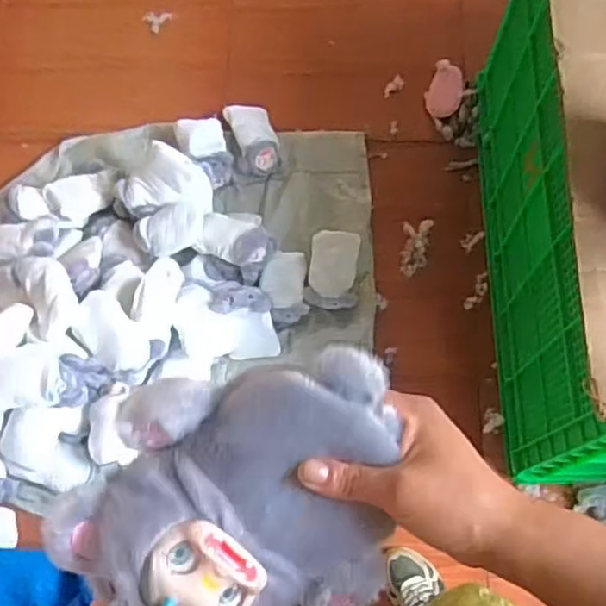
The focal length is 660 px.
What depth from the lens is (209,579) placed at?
1.078 ft

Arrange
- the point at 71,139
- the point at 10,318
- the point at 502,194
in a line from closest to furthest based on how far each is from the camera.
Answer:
the point at 10,318
the point at 502,194
the point at 71,139

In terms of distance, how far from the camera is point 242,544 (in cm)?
34.3

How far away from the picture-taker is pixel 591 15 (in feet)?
3.59

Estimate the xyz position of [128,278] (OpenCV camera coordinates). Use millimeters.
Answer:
(-352, -44, 1369)

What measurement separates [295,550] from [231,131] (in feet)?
4.47

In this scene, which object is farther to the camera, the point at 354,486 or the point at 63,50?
the point at 63,50

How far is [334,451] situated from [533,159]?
1.05 m

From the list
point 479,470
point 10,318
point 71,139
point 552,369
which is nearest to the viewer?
point 479,470

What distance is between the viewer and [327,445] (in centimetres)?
33.6

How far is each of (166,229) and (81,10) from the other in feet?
2.41

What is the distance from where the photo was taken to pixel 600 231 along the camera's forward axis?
36.88 inches

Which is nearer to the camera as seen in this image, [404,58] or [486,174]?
[486,174]

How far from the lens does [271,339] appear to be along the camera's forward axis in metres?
1.43

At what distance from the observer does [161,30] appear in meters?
1.78

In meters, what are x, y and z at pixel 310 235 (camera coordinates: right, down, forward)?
(0.021, -0.153, 1.576)

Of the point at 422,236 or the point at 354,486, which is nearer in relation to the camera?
the point at 354,486

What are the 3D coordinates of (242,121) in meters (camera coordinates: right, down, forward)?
(-0.137, -0.414, 1.596)

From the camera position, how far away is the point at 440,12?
1749mm

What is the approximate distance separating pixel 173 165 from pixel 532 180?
72.7 cm

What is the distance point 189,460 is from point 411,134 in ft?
4.69

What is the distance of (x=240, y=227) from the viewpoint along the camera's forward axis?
57.97 inches

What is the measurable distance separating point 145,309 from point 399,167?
0.72 meters
